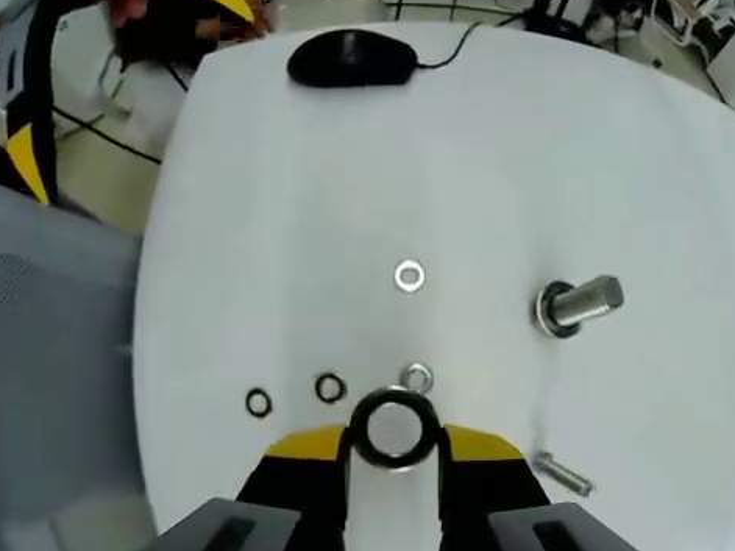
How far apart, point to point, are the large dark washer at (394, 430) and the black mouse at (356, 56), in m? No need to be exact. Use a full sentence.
The distance from the large dark washer at (394, 430) to the black mouse at (356, 56) is 0.27 m.
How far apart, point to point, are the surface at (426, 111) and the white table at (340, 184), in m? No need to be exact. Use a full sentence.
The distance from the surface at (426, 111) to the white table at (340, 184) is 0.09 m.
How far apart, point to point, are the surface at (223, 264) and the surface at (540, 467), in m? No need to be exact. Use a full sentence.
The distance from the surface at (223, 264) to the surface at (540, 467) is 0.24 m.
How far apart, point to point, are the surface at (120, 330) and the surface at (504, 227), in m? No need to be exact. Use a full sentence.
The distance from the surface at (120, 330) to the surface at (504, 227) is 0.30 m.
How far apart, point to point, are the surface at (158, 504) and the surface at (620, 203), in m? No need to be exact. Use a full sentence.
The distance from the surface at (158, 504) to the surface at (620, 203) is 0.43 m.
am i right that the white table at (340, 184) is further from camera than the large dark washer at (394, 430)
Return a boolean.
true
